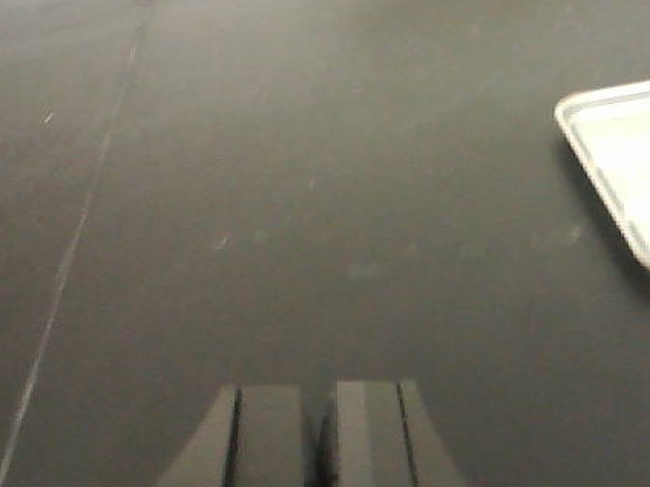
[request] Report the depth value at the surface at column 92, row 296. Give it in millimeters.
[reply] About 367 millimeters.
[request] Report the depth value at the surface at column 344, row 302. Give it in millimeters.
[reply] About 329 millimeters.
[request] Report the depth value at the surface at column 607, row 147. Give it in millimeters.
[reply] About 378 millimeters.
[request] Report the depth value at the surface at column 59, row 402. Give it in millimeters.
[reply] About 314 millimeters.
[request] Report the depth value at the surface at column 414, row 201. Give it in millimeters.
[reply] About 379 millimeters.
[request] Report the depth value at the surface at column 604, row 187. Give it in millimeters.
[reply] About 348 millimeters.
